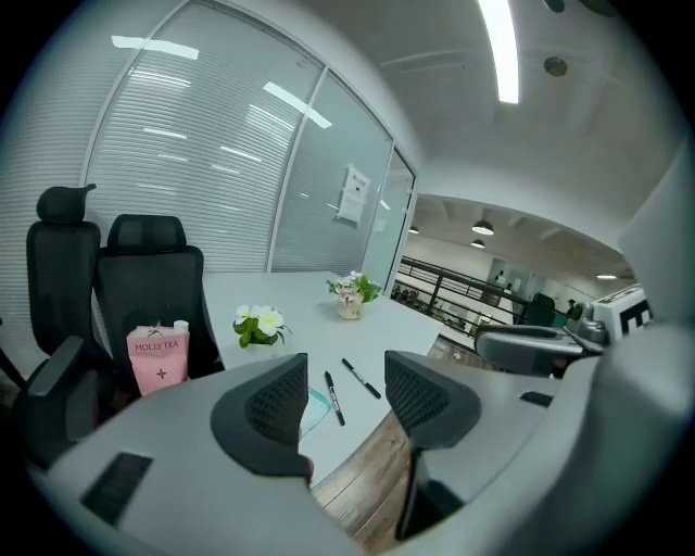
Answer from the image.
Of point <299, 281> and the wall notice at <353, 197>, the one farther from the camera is the wall notice at <353, 197>.
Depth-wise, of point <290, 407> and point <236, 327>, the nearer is point <290, 407>.
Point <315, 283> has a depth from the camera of 1049 millimeters.
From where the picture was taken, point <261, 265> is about 999 millimeters away.
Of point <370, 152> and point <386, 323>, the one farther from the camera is point <370, 152>.
